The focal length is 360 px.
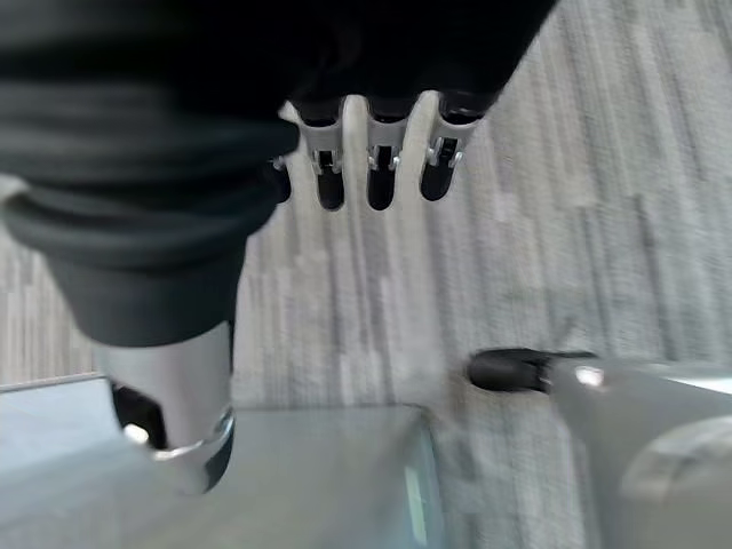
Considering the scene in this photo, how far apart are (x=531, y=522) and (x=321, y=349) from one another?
41.9 centimetres

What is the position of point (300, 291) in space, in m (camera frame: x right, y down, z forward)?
(-0.093, 0.000, 0.694)

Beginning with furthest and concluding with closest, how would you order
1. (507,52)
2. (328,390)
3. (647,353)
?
(328,390)
(647,353)
(507,52)

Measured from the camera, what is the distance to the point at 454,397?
0.58 meters

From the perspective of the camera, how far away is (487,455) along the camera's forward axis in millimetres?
561

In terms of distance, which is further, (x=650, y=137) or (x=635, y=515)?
(x=650, y=137)

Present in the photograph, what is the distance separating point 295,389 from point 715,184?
2.392 feet

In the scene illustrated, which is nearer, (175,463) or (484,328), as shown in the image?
(175,463)

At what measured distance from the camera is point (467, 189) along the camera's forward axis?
1.969 ft

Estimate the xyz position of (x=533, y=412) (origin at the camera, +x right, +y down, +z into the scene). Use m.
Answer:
(0.279, 0.183, 0.546)

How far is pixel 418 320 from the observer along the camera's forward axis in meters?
0.61

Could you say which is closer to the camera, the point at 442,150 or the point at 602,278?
the point at 442,150

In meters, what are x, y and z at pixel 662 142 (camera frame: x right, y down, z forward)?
(0.460, -0.218, 0.527)

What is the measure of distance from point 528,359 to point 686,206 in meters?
0.32

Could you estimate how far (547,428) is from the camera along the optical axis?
0.54m

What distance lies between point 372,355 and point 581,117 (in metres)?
0.50

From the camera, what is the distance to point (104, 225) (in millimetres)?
49

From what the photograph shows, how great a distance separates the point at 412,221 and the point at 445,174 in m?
0.46

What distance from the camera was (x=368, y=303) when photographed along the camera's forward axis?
646mm

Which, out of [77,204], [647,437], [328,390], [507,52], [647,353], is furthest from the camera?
[328,390]

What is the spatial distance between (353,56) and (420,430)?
0.57 m

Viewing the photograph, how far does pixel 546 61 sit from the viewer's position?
58.0 centimetres

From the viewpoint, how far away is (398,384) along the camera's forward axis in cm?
61.8
